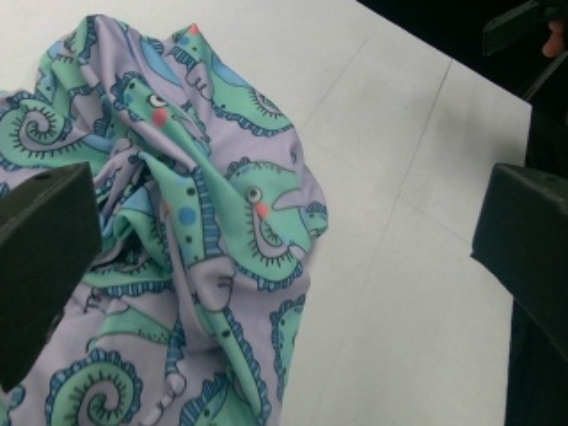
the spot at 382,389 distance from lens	21.4 cm
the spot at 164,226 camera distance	15.1 cm
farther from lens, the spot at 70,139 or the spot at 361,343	The spot at 361,343
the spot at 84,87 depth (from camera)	18.9 cm
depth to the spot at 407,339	23.6 cm
